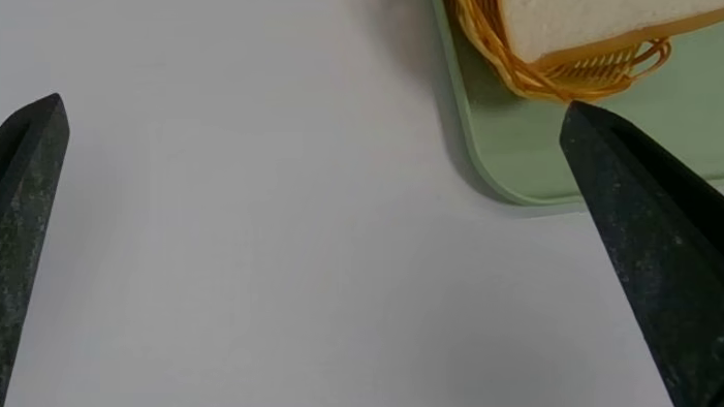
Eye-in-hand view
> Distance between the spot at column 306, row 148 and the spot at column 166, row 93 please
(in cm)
7.2
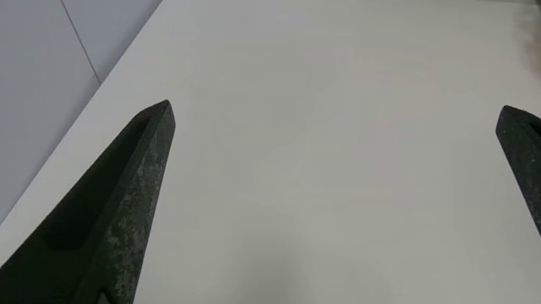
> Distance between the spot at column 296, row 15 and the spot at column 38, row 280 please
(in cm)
42.6
